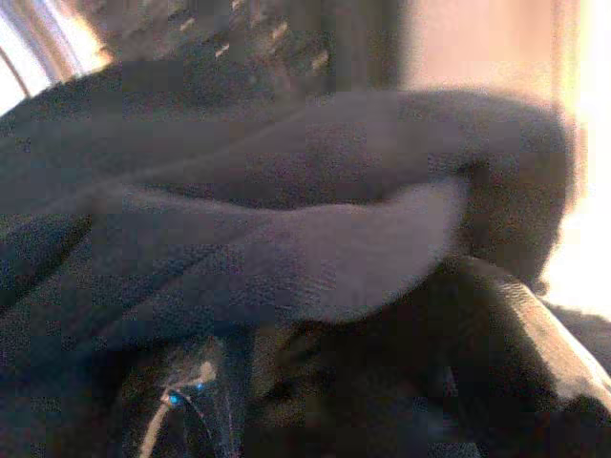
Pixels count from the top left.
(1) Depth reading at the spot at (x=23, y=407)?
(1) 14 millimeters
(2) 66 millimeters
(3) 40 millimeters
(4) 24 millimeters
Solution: 2
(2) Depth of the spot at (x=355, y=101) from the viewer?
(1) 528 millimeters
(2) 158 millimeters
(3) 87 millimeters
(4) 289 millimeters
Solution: 3
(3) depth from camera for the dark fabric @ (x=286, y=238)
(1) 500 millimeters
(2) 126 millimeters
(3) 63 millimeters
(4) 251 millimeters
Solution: 3
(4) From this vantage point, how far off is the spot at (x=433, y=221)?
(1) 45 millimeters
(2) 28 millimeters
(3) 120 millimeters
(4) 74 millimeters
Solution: 4
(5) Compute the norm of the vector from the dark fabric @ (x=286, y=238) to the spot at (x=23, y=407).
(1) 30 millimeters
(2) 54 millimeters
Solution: 2
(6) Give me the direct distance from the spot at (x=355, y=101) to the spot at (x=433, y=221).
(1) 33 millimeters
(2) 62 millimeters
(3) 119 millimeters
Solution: 1
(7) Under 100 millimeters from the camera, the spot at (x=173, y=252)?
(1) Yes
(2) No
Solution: 1
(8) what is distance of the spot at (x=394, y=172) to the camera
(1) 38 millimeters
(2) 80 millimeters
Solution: 2
